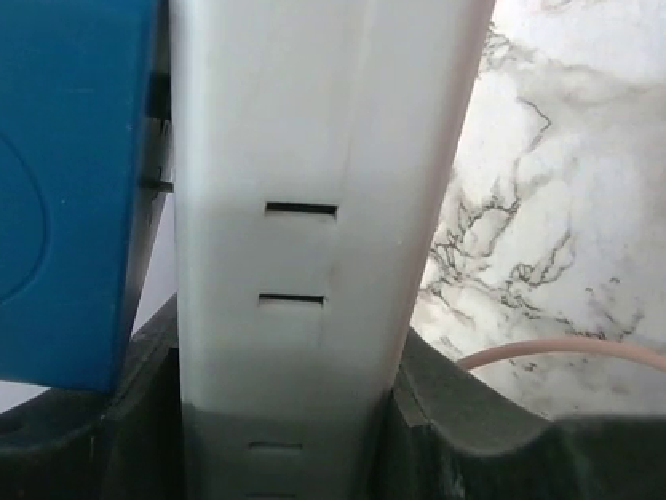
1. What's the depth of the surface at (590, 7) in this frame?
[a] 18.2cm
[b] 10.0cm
[a]
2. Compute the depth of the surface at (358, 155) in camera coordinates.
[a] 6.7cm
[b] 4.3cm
[a]
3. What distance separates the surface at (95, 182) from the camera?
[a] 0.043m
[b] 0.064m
[b]
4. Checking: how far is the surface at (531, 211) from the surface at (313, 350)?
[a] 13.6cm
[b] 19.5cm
[a]
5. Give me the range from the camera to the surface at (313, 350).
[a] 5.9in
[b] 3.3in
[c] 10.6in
[b]
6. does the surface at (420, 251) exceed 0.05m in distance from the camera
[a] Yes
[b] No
[a]
